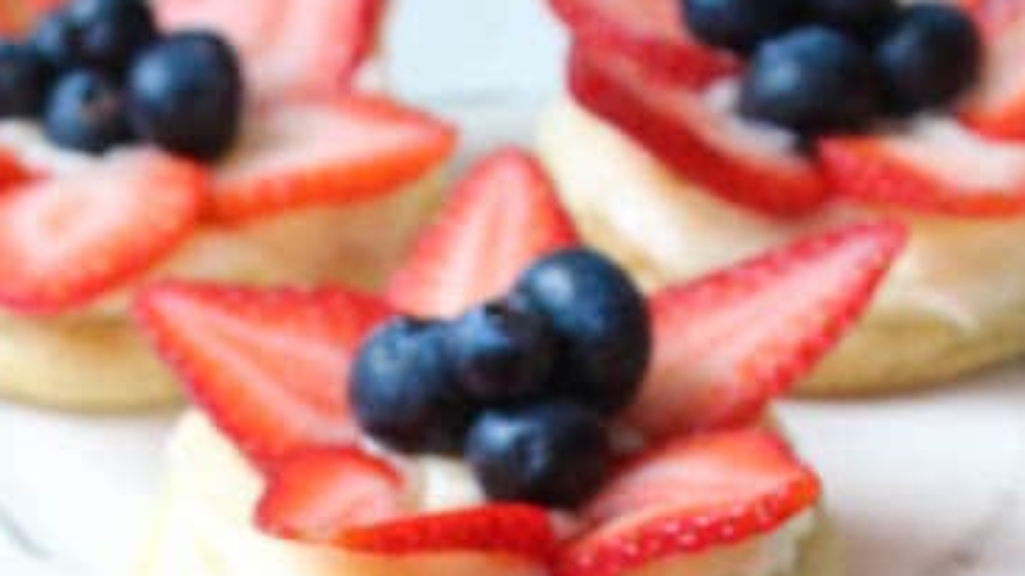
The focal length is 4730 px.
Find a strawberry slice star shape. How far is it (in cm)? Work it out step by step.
Location: (652, 436)
Opposite edges: (186, 391), (832, 347)
Size in pixels = √((832 - 186)² + (391 - 347)²) = 647 px
True size ≈ 6.5 cm
Depth = focal length × true size / size in pixels = 4730 × 6.5 / 647 = 47.5 cm
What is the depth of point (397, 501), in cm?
46.1
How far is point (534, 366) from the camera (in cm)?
45.6
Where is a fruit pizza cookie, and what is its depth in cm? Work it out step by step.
Location: (495, 498)
Opposite edges: (141, 571), (787, 448)
Size in pixels = √((787 - 141)² + (571 - 448)²) = 658 px
True size ≈ 6.4 cm
Depth = focal length × true size / size in pixels = 4730 × 6.4 / 658 = 46.0 cm
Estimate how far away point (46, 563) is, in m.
0.496
